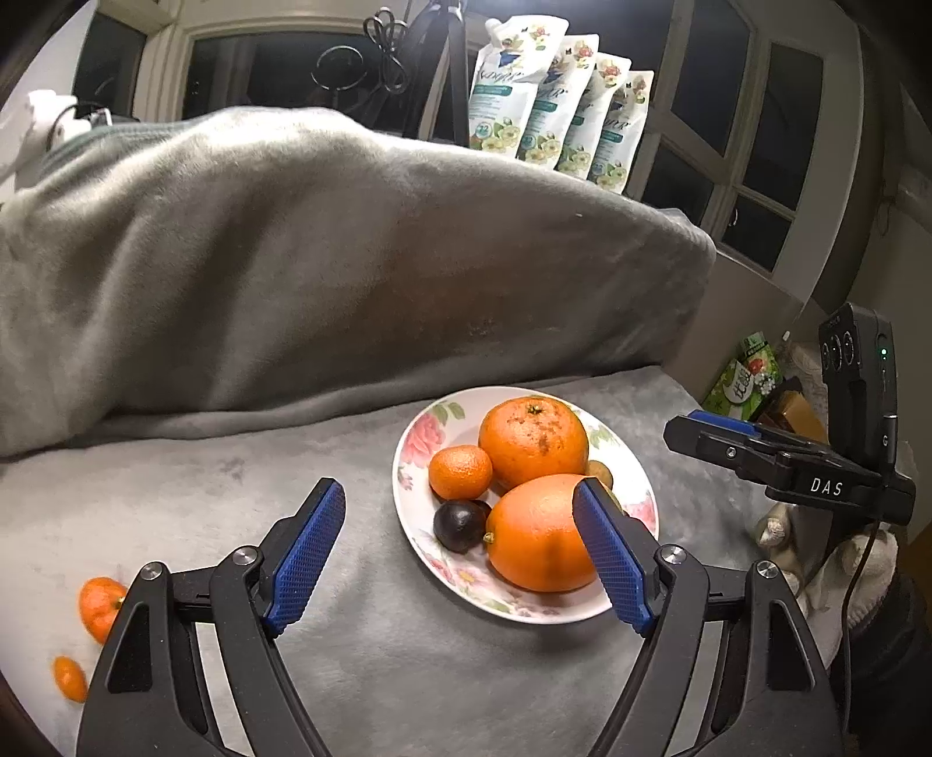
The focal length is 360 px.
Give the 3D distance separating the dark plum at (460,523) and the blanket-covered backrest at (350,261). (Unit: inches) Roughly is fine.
Approx. 6 inches.
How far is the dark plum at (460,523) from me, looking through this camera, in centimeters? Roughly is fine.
Approx. 18 centimeters.
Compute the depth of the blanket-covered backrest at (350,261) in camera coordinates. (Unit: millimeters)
Approx. 197 millimeters.
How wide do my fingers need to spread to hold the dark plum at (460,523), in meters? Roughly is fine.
Approx. 0.03 meters.
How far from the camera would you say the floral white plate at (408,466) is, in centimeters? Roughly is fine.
Approx. 21 centimeters.
